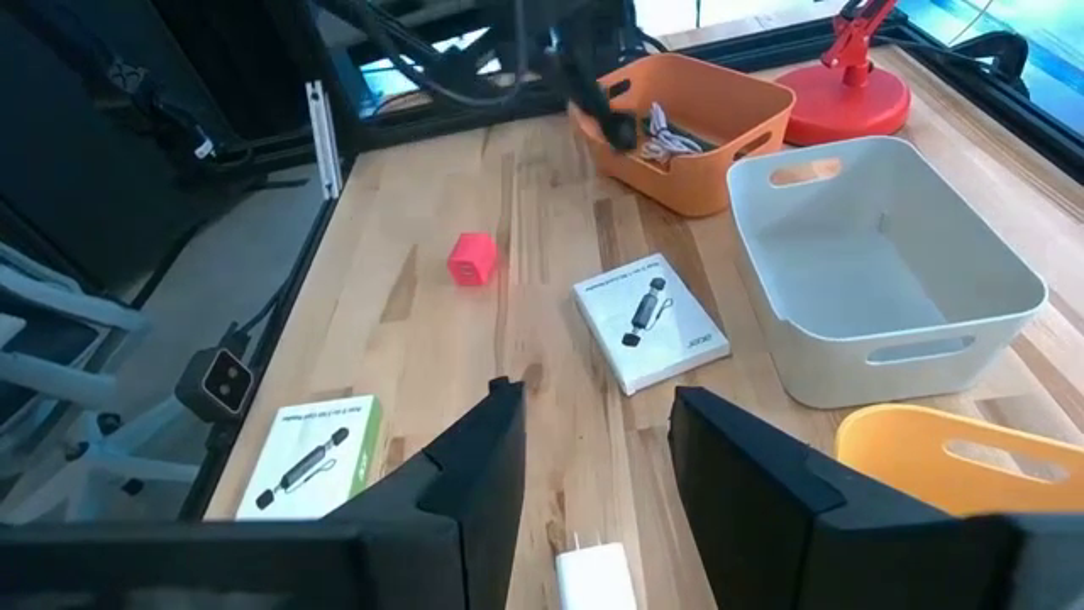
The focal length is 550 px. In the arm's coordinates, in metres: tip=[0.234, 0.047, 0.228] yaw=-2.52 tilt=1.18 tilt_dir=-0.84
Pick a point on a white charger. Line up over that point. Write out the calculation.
White charger: at (593, 568)
Going straight down, the gripper lands: below the picture
Gap right in the picture ≈ -0.039 m
Gap up in the picture ≈ 0.047 m
Picture right, in the arm's axes = (cos(yaw), sin(yaw)) = (cos(-2.52), sin(-2.52)) = (-0.813, -0.582)
Picture up, in the arm's axes = (-sin(yaw), cos(yaw)) = (0.582, -0.813)
Move = gap right · picture right + gap up · picture up = -0.039 · (-0.813, -0.582) + 0.047 · (0.582, -0.813) = (0.059, -0.016) m
Target = tip + move = (0.234, 0.047) + (0.059, -0.016) = (0.293, 0.031) m
Distance to move = √(0.059² + (-0.016)²) = 0.061 m
Already lined up (within 0.02 m)? 0.061 ≥ 0.02, so no
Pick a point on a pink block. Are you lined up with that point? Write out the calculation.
Pink block: at (471, 260)
Going straight down, the gripper lands: below the picture
Gap right in the picture ≈ -0.133 m
Gap up in the picture ≈ 0.313 m
Picture right, in the arm's axes = (cos(yaw), sin(yaw)) = (cos(-2.52), sin(-2.52)) = (-0.813, -0.582)
Picture up, in the arm's axes = (-sin(yaw), cos(yaw)) = (0.582, -0.813)
Move = gap right · picture right + gap up · picture up = -0.133 · (-0.813, -0.582) + 0.313 · (0.582, -0.813) = (0.290, -0.177) m
Target = tip + move = (0.234, 0.047) + (0.290, -0.177) = (0.524, -0.130) m
Distance to move = √(0.290² + (-0.177)²) = 0.340 m
Lined up (within 0.02 m)? 0.340 ≥ 0.02, so no
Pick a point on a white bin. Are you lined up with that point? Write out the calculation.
White bin: at (893, 290)
Going straight down, the gripper lands: below the picture
Gap right in the picture ≈ 0.194 m
Gap up in the picture ≈ 0.240 m
Picture right, in the arm's axes = (cos(yaw), sin(yaw)) = (cos(-2.52), sin(-2.52)) = (-0.813, -0.582)
Picture up, in the arm's axes = (-sin(yaw), cos(yaw)) = (0.582, -0.813)
Move = gap right · picture right + gap up · picture up = 0.194 · (-0.813, -0.582) + 0.240 · (0.582, -0.813) = (-0.018, -0.308) m
Target = tip + move = (0.234, 0.047) + (-0.018, -0.308) = (0.216, -0.261) m
Distance to move = √((-0.018)² + (-0.308)²) = 0.309 m
Lined up (within 0.02 m)? 0.309 ≥ 0.02, so no
